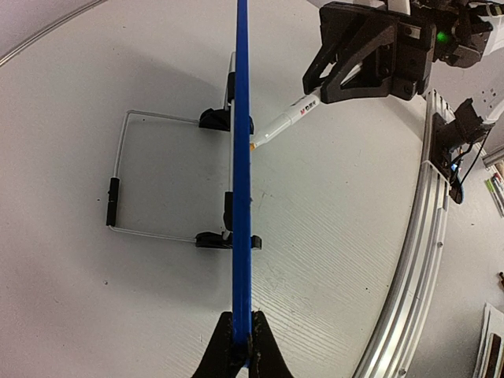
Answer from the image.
How should the jaws travel relative to themselves to get to the blue strip in m?
0.001 to the left; 0.030 up; 0.002 forward
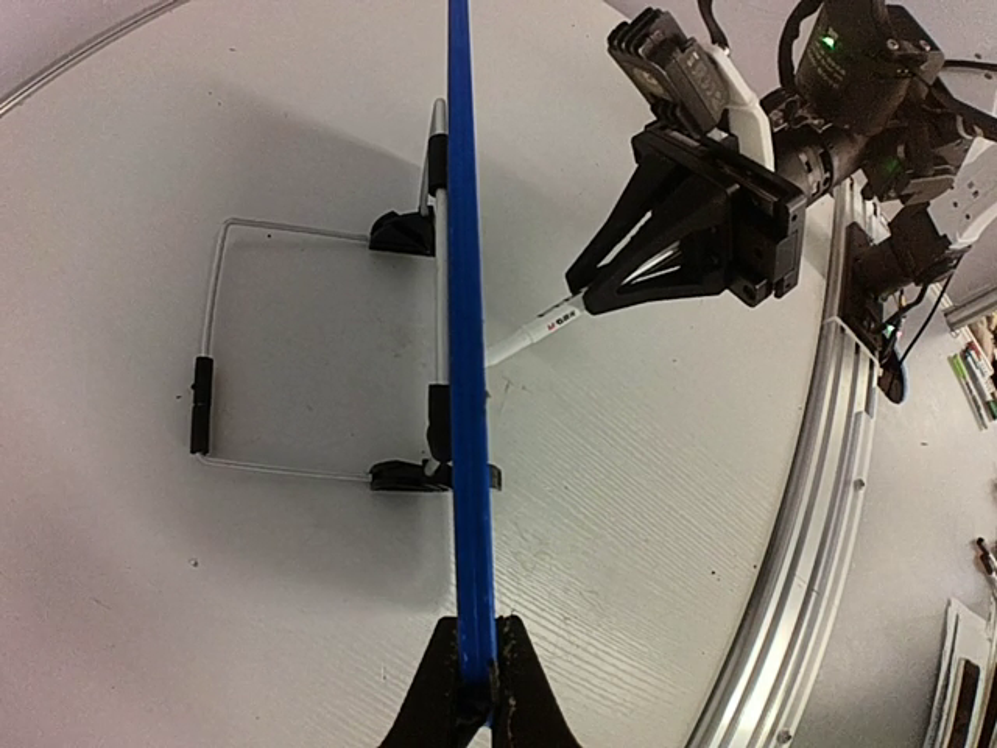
How should the jaws travel relative to themselves to get to the blue strip in m?
0.003 to the left; 0.043 up; 0.010 forward
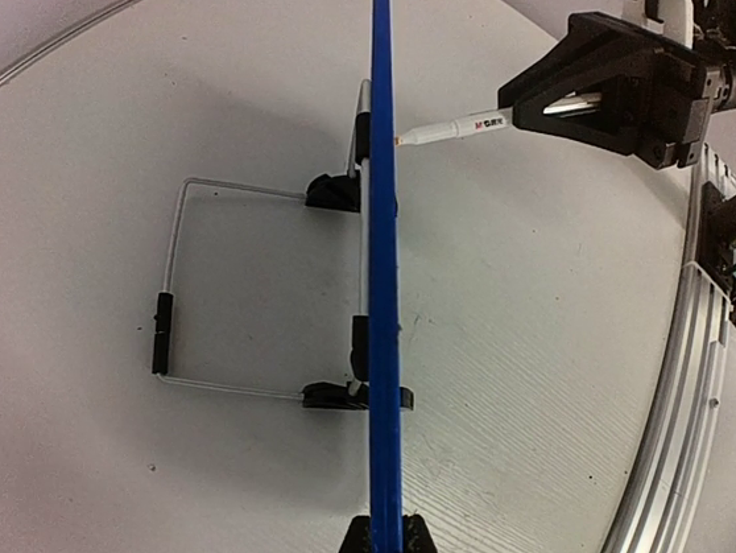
How should the jaws travel relative to themselves to get to the marker at (496, 119) in m?
0.050 to the right; 0.080 up; 0.160 forward
